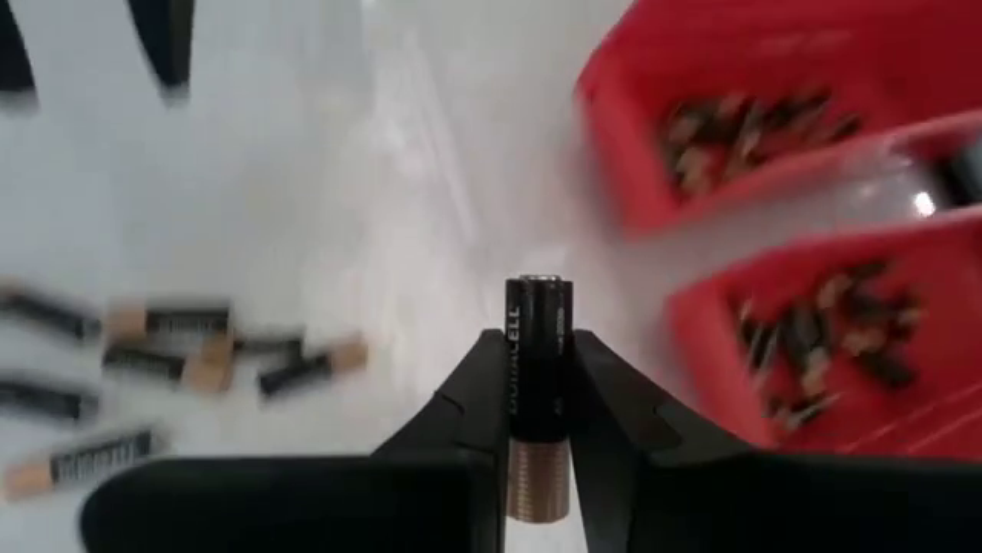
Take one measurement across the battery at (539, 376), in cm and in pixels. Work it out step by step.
Physical span ≈ 4.7 cm
Endpoints: (538, 277), (542, 522)
Span in the image = √((542 - 538)² + (522 - 277)²) = 245 px
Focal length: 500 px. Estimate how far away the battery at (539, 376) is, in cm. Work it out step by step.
Depth = focal length × physical span / span in the image = 500 × 4.7 / 245 = 9.6 cm
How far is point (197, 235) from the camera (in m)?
0.234
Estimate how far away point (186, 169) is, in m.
0.241
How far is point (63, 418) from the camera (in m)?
0.200
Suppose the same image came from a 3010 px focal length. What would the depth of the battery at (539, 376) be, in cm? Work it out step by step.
Depth = focal length × physical span / span in the image = 3010 × 4.7 / 245 = 57.7 cm
